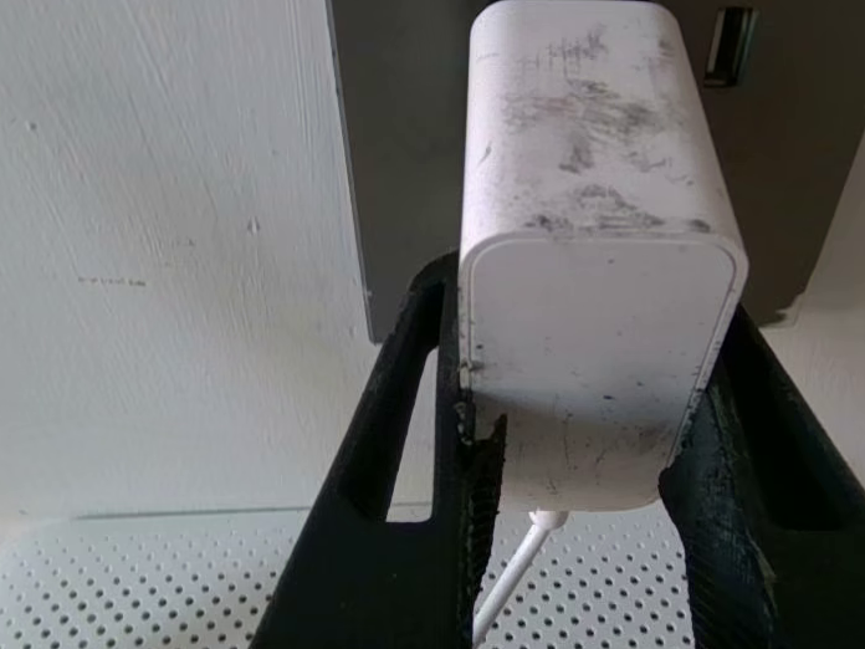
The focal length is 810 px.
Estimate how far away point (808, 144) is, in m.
0.136
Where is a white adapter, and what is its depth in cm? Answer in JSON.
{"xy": [603, 264], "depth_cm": 8.3}
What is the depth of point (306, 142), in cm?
14.0
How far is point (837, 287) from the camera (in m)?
0.167
